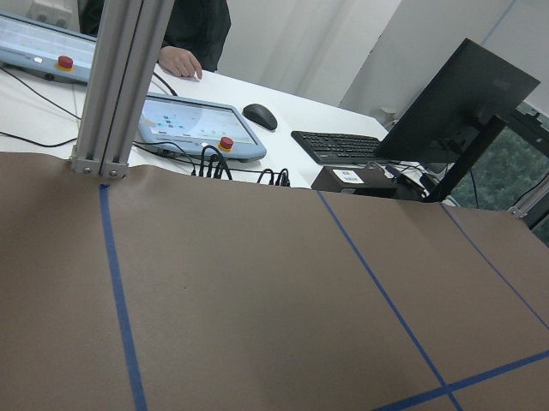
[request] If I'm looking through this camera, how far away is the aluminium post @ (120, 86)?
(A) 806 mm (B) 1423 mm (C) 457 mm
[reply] (C)
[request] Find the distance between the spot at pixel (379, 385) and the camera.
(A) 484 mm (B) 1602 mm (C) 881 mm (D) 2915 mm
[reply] (A)
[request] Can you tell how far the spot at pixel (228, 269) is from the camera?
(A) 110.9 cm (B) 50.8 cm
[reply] (B)
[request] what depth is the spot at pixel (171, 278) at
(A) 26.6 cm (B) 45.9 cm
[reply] (B)
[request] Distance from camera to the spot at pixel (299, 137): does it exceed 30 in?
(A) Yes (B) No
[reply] (A)
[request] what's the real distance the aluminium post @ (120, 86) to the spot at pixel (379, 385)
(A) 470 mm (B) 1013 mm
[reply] (A)
